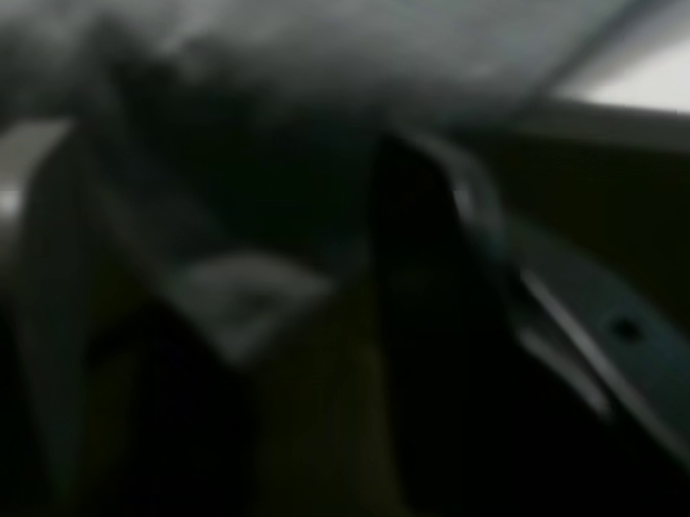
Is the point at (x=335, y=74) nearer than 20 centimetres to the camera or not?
yes
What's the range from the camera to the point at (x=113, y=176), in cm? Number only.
13.6
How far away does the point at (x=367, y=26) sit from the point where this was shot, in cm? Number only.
13.4
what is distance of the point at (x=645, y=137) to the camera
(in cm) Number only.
13.3
